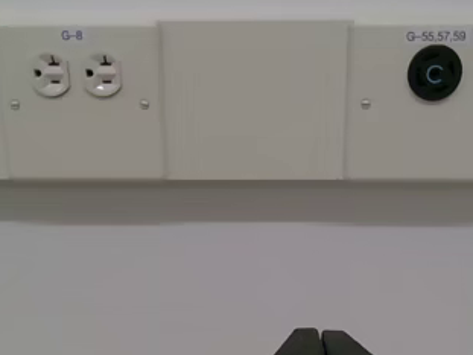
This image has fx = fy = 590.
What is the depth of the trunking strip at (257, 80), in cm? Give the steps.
True size ≈ 11.1 cm
Edges: (257, 22), (257, 179)
Apparent size = 179 - 22 = 157 px
Depth = focal length * true size / apparent size = 590 * 11.1 / 157 = 41.7 cm
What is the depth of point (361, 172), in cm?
44.9
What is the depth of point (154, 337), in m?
0.546
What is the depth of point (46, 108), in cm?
42.5
